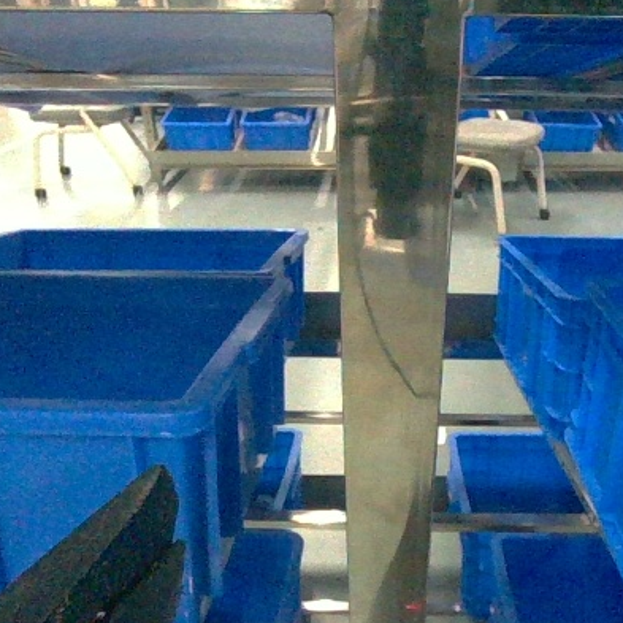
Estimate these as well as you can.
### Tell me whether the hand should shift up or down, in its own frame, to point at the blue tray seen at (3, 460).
down

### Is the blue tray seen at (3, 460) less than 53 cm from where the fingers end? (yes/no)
yes

